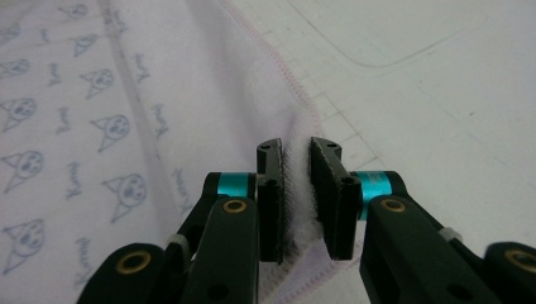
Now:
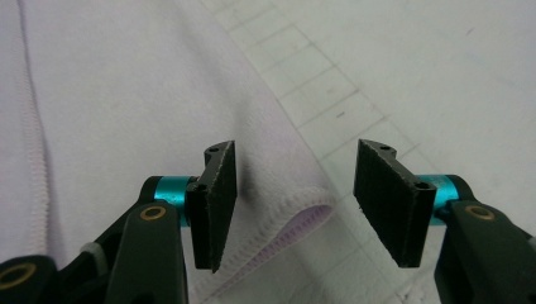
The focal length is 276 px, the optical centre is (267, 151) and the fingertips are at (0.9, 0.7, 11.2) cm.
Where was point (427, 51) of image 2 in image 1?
[435, 128]
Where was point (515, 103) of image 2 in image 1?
[507, 181]
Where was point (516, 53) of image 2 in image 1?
[510, 137]
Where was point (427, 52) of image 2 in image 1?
[435, 129]
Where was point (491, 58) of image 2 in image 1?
[488, 139]
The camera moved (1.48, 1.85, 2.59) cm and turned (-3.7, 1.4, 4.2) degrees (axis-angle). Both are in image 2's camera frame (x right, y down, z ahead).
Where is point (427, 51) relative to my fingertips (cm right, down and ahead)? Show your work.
Same point in image 1: (435, 128)
Lens distortion: small
With the camera's turn undone = (435, 128) rotated by (3.7, -1.4, -4.2) degrees = (425, 98)
Parallax in y = 98 - 51 = 47 px
Pixels from centre = 98 - 151 = -53 px
Depth = (focal length * move down - pixels from centre * move ahead) / parallax = (276 * 1.85 - (-53) * 2.59) / 47 = (510.6 - (-137.27)) / 47 = 647.87 / 47 = 13.8 cm
Right of the camera = (x - centre x) * depth / focal length = (427 - 267) * 13.8 / 276 = 8.0 cm
Down from the camera = (y - centre y) * depth / focal length = (51 - 151) * 13.8 / 276 = -5.0 cm
From the fingertips = (right, down, depth) - fingertips = (8.0, -5.0, 13.8) - (0.9, 0.7, 11.2) = (7.1, -5.7, 2.6) cm
If I closed now, would that point be between the fingertips? no
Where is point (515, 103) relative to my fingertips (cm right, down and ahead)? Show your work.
Same point in image 1: (507, 181)
Lens distortion: small
With the camera's turn undone = (507, 181) rotated by (3.7, -1.4, -4.2) degrees = (496, 146)
Parallax in y = 146 - 103 = 43 px
Pixels from centre = 146 - 151 = -5 px
Depth = (focal length * move down - pixels from centre * move ahead) / parallax = (276 * 1.85 - (-5) * 2.59) / 43 = (510.6 - (-12.95)) / 43 = 523.55 / 43 = 12.2 cm
Right of the camera ~ 11.1 cm
Down from the camera ~ -2.2 cm
From the fingertips = (right, down, depth) - fingertips = (11.1, -2.2, 12.2) - (0.9, 0.7, 11.2) = (10.2, -2.9, 1.0) cm
If I closed now, would that point be between the fingertips? no
